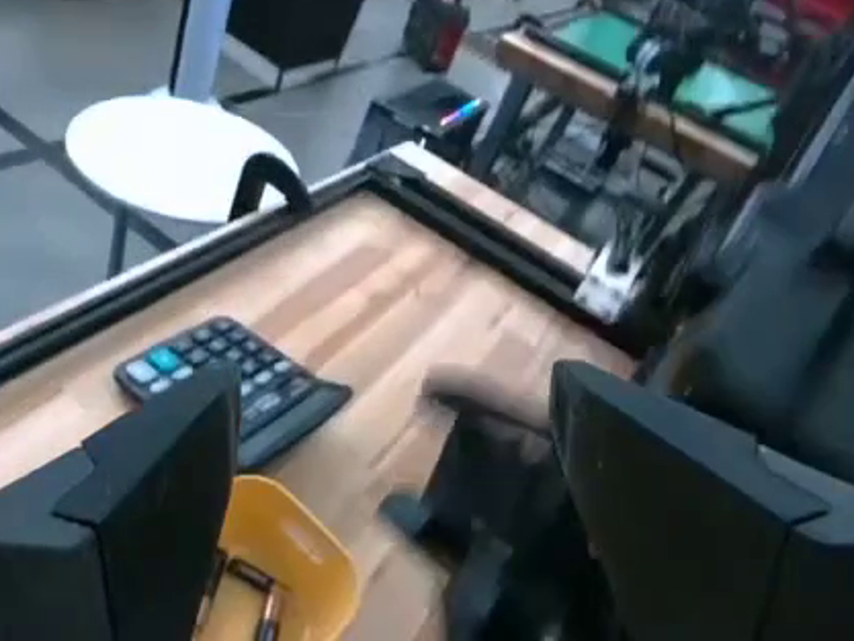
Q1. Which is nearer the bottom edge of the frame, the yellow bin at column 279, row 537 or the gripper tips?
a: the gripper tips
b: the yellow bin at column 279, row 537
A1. b: the yellow bin at column 279, row 537

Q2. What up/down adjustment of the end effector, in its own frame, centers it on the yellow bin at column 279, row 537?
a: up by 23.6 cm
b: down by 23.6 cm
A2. b: down by 23.6 cm

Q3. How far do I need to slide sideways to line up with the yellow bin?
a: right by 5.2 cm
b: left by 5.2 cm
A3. b: left by 5.2 cm

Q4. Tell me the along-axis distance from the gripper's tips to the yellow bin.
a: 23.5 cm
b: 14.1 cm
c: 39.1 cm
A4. a: 23.5 cm

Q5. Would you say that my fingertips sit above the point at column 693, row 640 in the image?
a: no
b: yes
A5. b: yes

